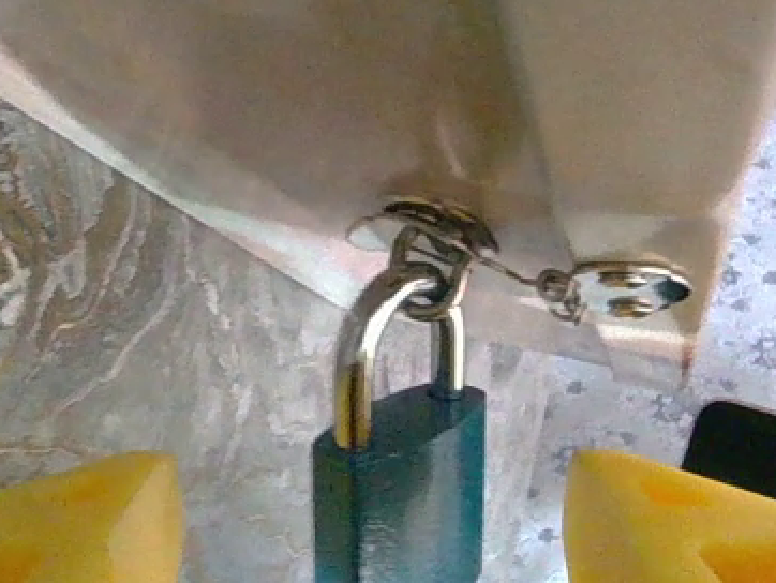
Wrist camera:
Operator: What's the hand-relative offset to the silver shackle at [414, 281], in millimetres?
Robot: right by 5 mm, then up by 20 mm, then forward by 12 mm
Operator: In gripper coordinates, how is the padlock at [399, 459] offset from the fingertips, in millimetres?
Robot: right by 3 mm, then up by 7 mm, then back by 1 mm
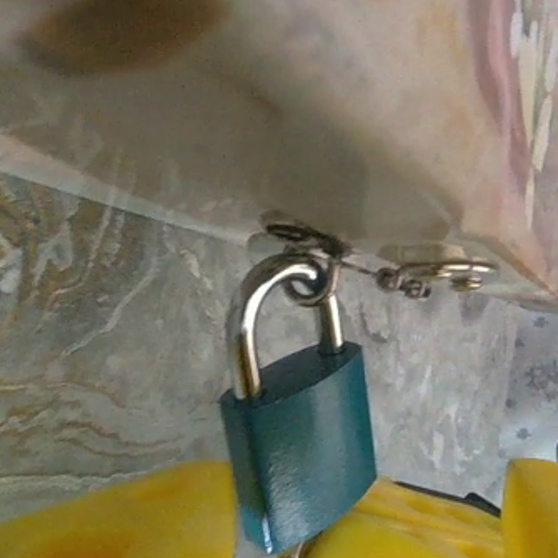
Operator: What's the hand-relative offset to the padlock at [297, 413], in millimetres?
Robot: left by 10 mm, then up by 11 mm, then forward by 4 mm
